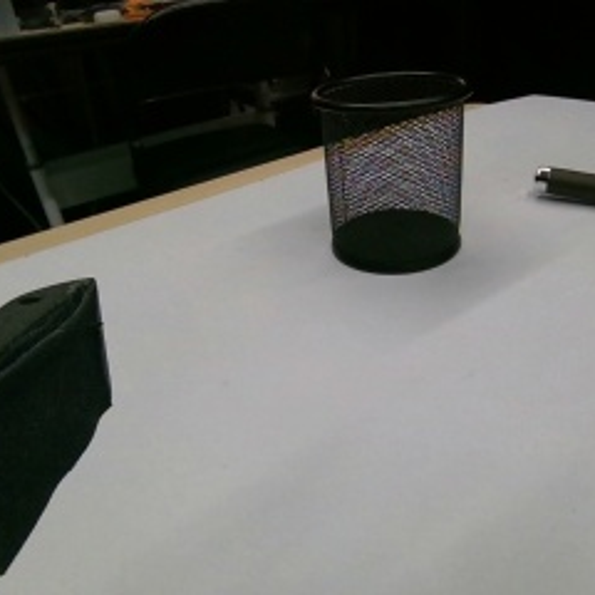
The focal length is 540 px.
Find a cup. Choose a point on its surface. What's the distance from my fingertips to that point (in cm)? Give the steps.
Where the fingertips would meet: at (381, 328), depth ≈ 11.2 cm
Cup: at (392, 112), depth ≈ 27.1 cm
Ahead = object depth - fingertip depth = 27.1 - 11.2 = 15.9 cm
Right of the fingertips ≈ 2.1 cm
Down from the fingertips ≈ -10.0 cm
Straight-line distance = √(ahead² + right² + down²) = √(15.9² + 2.1² + (-10.0)²) = 18.9 cm
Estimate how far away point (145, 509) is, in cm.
19.2
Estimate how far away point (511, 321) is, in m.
0.27
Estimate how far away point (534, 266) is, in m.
0.32
